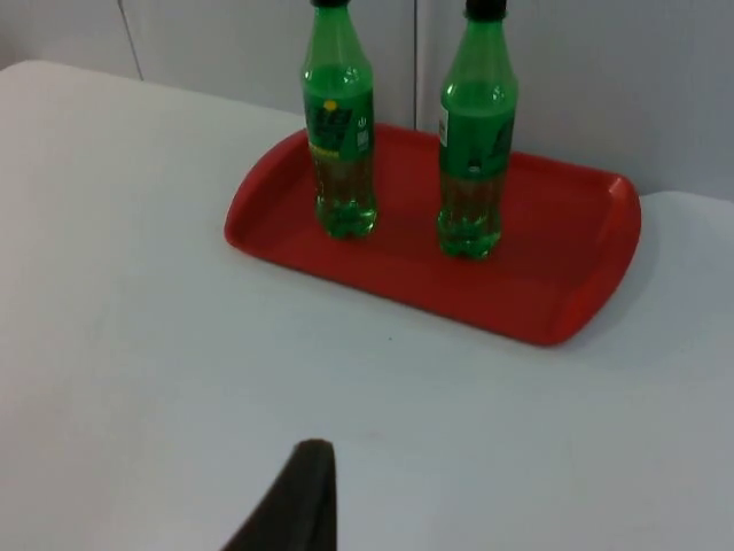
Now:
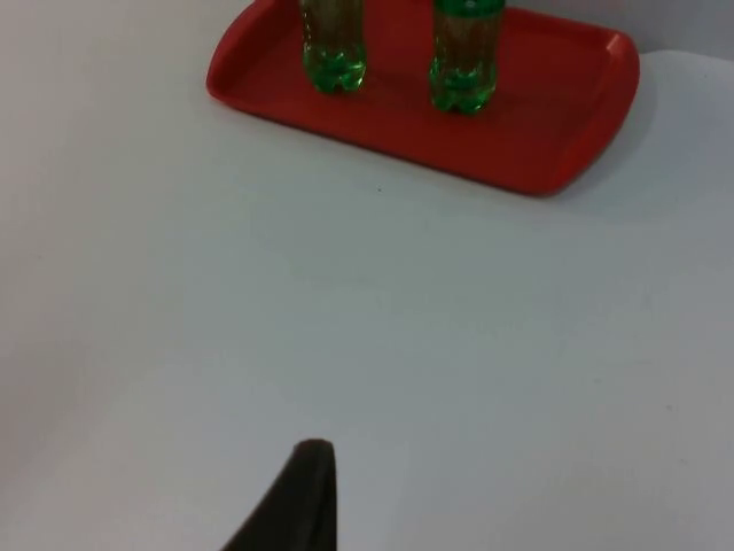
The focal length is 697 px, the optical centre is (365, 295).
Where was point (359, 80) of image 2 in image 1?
[370, 226]
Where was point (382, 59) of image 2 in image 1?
[392, 203]
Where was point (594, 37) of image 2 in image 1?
[596, 180]
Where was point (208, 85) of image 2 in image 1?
[226, 234]
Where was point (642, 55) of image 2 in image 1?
[644, 197]
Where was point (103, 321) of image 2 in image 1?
[117, 486]
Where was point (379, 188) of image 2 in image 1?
[389, 338]
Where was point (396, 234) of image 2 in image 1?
[407, 388]
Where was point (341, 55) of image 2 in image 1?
[352, 203]
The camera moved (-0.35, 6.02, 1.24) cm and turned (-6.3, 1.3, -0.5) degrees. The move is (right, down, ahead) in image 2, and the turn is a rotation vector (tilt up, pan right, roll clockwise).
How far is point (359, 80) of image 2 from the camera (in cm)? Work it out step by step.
Match in image 1: (370, 226)
Lens distortion: small
With the camera's turn undone = (370, 226) rotated by (6.3, -1.3, 0.5) degrees = (355, 147)
Parallax in y = 147 - 80 = 67 px
Pixels from centre = 147 - 295 = -148 px
Depth = (focal length * move down - pixels from centre * move ahead) / parallax = (697 * 6.02 - (-148) * 1.24) / 67 = (4195.94 - (-183.52)) / 67 = 4379.46 / 67 = 65.4 cm
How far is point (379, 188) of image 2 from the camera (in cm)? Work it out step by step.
Match in image 1: (389, 338)
Lens distortion: small
With the camera's turn undone = (389, 338) rotated by (6.3, -1.3, 0.5) degrees = (373, 261)
Parallax in y = 261 - 188 = 73 px
Pixels from centre = 261 - 295 = -34 px
Depth = (focal length * move down - pixels from centre * move ahead) / parallax = (697 * 6.02 - (-34) * 1.24) / 73 = (4195.94 - (-42.16)) / 73 = 4238.1 / 73 = 58.1 cm
